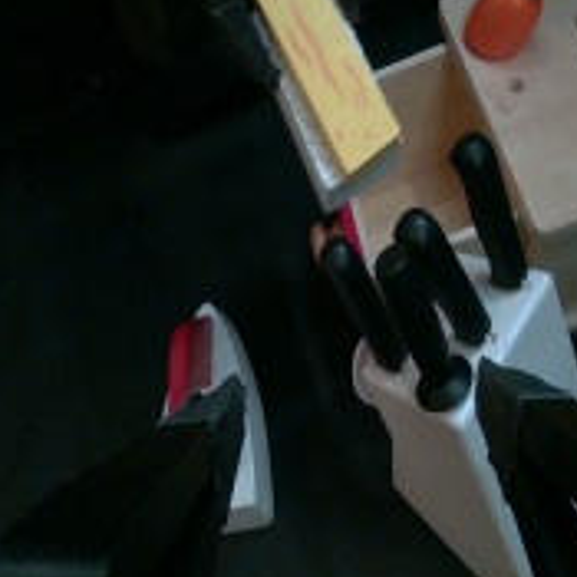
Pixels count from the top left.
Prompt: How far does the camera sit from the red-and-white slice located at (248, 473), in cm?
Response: approximately 29.1 centimeters

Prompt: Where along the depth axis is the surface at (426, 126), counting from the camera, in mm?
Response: approximately 332 millimeters

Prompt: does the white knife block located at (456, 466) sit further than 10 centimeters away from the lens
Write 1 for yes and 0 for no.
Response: 1

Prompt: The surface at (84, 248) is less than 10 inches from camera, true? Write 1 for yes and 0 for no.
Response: 0

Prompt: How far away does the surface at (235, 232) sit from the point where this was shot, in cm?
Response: approximately 39.7 centimeters

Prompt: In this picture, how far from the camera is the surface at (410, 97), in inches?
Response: approximately 12.4 inches

